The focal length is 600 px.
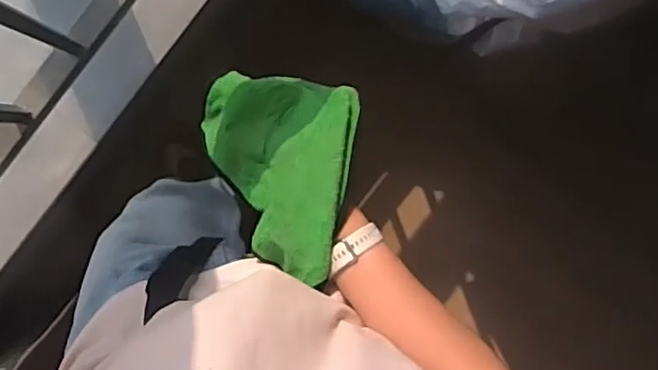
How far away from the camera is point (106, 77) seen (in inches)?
41.08

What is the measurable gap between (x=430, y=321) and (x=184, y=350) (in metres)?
0.243

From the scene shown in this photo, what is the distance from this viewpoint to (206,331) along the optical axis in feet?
1.378

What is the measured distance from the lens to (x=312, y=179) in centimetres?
57.4

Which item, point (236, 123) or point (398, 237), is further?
point (398, 237)

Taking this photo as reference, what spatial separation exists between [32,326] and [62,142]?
0.436 meters

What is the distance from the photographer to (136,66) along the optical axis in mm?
1070

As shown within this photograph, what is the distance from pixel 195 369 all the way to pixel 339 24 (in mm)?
1392

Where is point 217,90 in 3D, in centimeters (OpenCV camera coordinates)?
(-11.6, -9.8, 63.1)

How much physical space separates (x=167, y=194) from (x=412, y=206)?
3.146ft

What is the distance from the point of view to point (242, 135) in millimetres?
630

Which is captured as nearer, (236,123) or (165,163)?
(236,123)

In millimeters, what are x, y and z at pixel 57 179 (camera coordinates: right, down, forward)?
(-482, -10, 1072)

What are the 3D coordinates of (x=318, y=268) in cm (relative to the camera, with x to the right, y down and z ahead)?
(-1.0, 7.9, 57.1)

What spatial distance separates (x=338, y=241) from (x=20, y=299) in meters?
0.881

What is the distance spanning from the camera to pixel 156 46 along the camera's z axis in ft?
3.616

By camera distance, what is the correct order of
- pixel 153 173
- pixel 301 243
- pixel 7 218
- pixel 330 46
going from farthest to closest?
pixel 330 46, pixel 153 173, pixel 7 218, pixel 301 243

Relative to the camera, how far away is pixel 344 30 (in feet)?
5.515

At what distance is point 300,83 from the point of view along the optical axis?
66.8 cm

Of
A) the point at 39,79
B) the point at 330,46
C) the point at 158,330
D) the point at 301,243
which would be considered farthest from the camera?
the point at 330,46

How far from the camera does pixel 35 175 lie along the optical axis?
1052mm

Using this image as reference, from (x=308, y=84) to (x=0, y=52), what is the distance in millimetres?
689

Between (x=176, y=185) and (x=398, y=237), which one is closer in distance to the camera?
(x=176, y=185)
